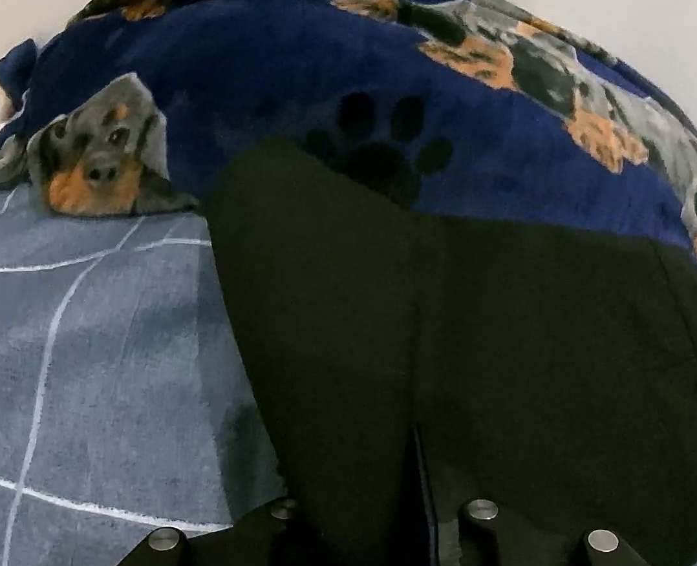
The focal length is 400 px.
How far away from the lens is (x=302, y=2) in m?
0.205

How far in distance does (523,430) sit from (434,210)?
130 mm

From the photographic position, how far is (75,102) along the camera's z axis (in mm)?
198

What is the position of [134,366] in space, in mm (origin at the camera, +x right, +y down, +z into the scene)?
(-88, 31, 143)

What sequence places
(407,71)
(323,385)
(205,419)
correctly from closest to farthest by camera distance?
(323,385) → (205,419) → (407,71)

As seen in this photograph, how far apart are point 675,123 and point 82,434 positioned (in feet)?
1.670

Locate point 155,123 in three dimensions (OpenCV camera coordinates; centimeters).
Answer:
(-10.2, -8.6, 18.1)

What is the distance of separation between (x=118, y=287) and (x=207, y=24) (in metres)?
0.163

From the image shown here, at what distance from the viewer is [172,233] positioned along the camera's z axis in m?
0.186

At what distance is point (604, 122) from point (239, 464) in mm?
302

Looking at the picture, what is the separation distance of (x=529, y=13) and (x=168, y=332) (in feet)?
1.298

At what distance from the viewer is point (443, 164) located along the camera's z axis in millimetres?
206

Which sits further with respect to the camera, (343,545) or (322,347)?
(322,347)

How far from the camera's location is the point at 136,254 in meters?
0.172

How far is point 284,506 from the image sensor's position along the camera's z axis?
87 mm

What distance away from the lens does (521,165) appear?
0.687ft

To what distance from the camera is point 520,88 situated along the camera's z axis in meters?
0.210

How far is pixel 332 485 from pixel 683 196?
34.0cm

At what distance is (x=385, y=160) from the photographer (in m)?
0.203

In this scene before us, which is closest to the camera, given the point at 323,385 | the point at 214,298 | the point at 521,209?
the point at 323,385

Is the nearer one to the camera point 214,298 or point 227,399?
point 227,399

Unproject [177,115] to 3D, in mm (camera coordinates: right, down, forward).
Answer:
(-90, -90, 183)

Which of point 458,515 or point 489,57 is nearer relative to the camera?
point 458,515
